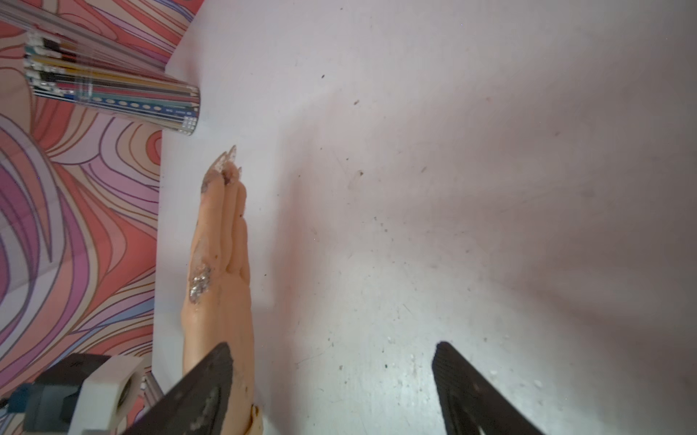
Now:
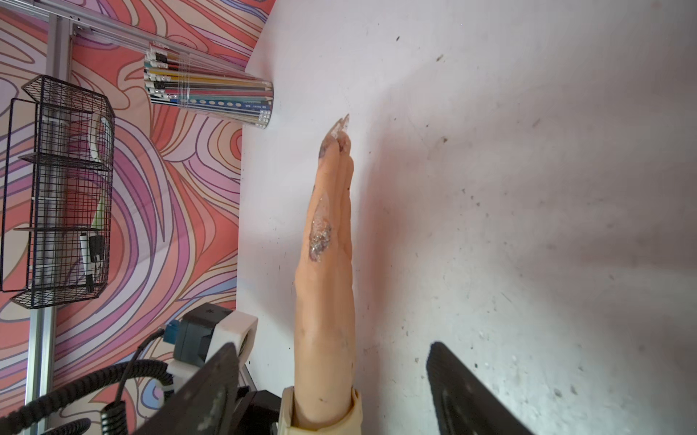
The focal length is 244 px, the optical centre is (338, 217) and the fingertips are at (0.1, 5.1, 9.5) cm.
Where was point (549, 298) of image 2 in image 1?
[433, 306]
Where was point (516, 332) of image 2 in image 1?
[413, 335]
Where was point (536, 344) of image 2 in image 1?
[426, 343]
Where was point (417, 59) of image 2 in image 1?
[339, 99]
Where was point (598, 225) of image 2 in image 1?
[460, 250]
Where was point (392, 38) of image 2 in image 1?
[318, 75]
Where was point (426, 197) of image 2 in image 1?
[347, 221]
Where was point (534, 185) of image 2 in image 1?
[423, 218]
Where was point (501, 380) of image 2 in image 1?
[403, 376]
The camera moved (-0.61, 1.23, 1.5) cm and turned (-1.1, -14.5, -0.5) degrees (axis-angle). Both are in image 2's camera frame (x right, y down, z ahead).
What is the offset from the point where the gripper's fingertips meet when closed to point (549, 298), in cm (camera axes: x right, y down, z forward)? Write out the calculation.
Match in image 1: (433, 306)
Lens distortion: small
Corrected for the turn = (433, 306) rotated by (1.1, 14.5, 0.5) degrees = (512, 315)
Shift in x = 512 - 549 = -37 px
Pixels from centre = 512 - 338 = 174 px
Depth = (focal length × move right - pixels from centre × move ahead) / shift = (244 × (-0.61) - 174 × 1.5) / (-37) = (-148.84 - 261) / (-37) = -409.84 / (-37) = 11.1 cm
Right of the camera ≈ 9.6 cm
Down from the camera ≈ 3.4 cm
Offset = (right, down, depth) - fingertips = (9.6, 3.4, 11.1) - (0.1, 5.1, 9.5) = (9.5, -1.7, 1.6) cm
Between the fingers? no
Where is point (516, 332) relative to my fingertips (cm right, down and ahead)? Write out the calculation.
Match in image 1: (413, 335)
Lens distortion: small
Corrected for the turn = (413, 335) rotated by (1.1, 14.5, 0.5) degrees = (486, 344)
Shift in x = 486 - 516 = -30 px
Pixels from centre = 486 - 338 = 148 px
Depth = (focal length × move right - pixels from centre × move ahead) / shift = (244 × (-0.61) - 148 × 1.5) / (-30) = (-148.84 - 222) / (-30) = -370.84 / (-30) = 12.4 cm
Right of the camera ≈ 9.1 cm
Down from the camera ≈ 5.5 cm
Offset = (right, down, depth) - fingertips = (9.1, 5.5, 12.4) - (0.1, 5.1, 9.5) = (9.0, 0.4, 2.9) cm
Between the fingers? no
